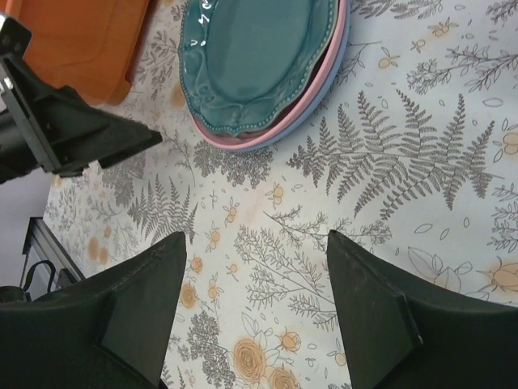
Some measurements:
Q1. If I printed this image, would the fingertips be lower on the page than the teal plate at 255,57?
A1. Yes.

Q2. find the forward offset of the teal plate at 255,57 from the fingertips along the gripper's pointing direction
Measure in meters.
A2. Close to 0.211 meters.

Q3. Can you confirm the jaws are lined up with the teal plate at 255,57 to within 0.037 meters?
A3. yes

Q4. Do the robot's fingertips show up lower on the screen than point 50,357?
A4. No.

